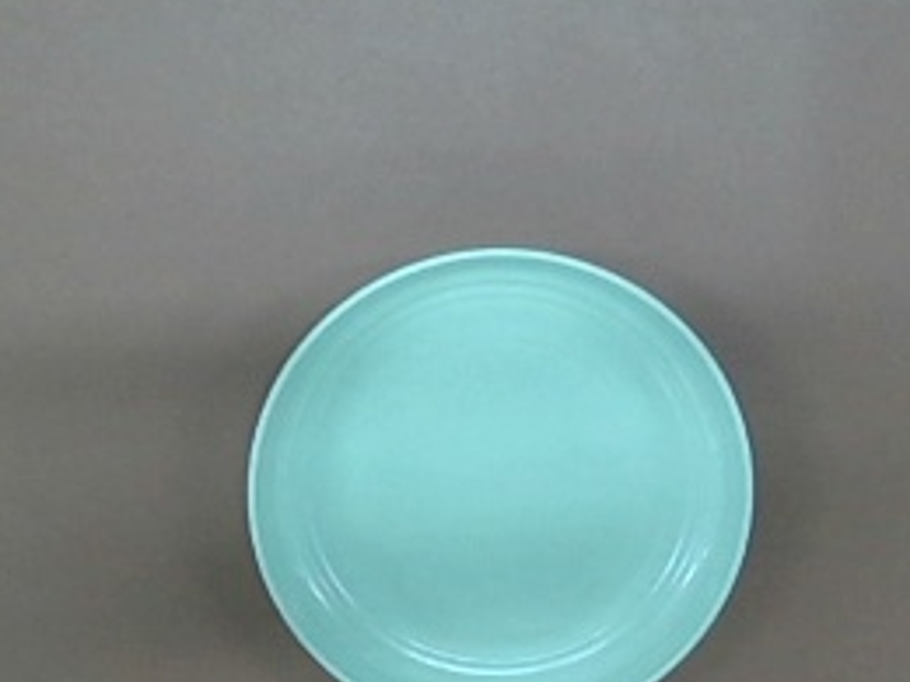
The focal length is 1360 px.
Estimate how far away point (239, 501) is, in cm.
56.0
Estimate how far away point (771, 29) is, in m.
0.523
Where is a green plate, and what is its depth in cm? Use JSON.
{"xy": [495, 449], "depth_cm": 54.8}
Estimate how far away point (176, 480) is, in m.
0.558
